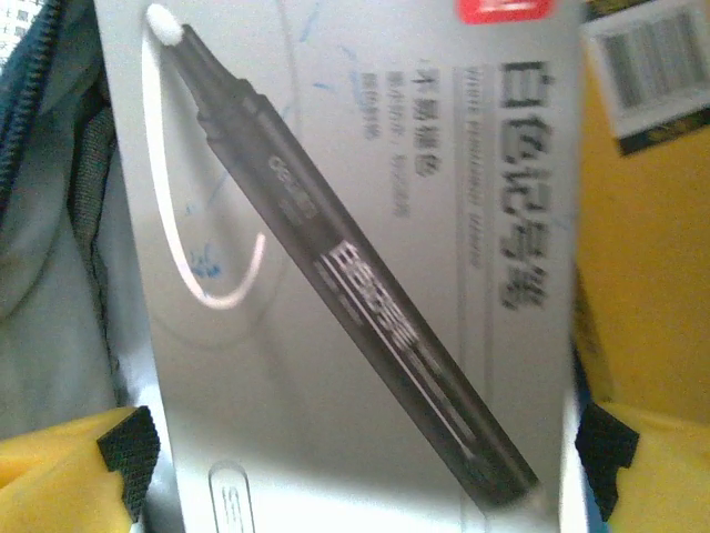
> Looking at the picture, are the fingertips to the right or to the left of the book at pixel x=655, y=289?
left
> From the camera's view, does the packet at pixel x=366, y=222 sit to the right or to the left of the book at pixel x=655, y=289?
left
